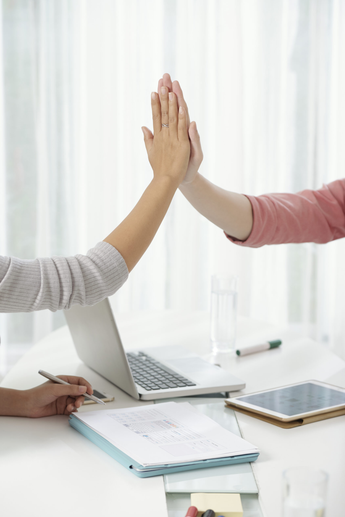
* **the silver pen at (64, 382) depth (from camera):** 122.3cm
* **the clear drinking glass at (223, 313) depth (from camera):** 156.2cm
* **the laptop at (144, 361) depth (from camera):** 144.2cm
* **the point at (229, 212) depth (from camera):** 156.9cm
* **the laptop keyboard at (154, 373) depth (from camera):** 137.2cm
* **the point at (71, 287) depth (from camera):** 112.9cm
